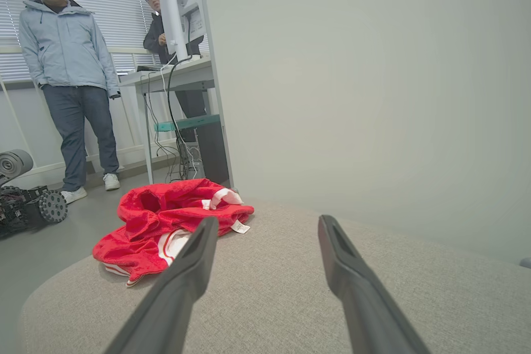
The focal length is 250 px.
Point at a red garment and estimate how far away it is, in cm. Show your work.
Location: (162, 208)
Endpoints: (97, 259), (222, 186)
Apparent size = √((222 - 97)² + (259 - 186)²) = 145 px
Real size ≈ 23.3 cm
Distance = focal length · real size / apparent size = 250 · 23.3 / 145 = 40.2 cm
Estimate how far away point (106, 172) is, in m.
2.191
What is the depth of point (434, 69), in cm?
50.2
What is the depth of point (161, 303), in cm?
6.6
